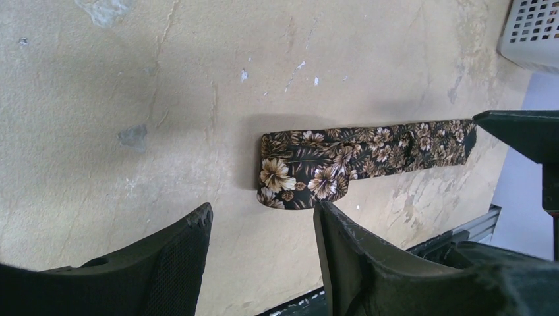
Q1. Depth estimate for point (159, 64), please.
A1. About 169 millimeters

Q2. Relative to the camera, is point (428, 221) farther off than point (531, 171)? Return a boolean.
A2. False

Q3. Tell me if point (391, 224) is farther away than point (51, 134). Return a boolean.
A3. True

Q4. Say the depth of point (152, 180).
A4. About 185 millimeters

Q5. What is the true 3D distance from point (450, 287) to point (51, 134)?
A5. About 183 millimeters

Q6. At what distance from the camera does point (450, 287) appear?
A6. About 44 millimeters

Q7. Quick check: how far is point (159, 64) from point (152, 180)?
A7. About 74 millimeters

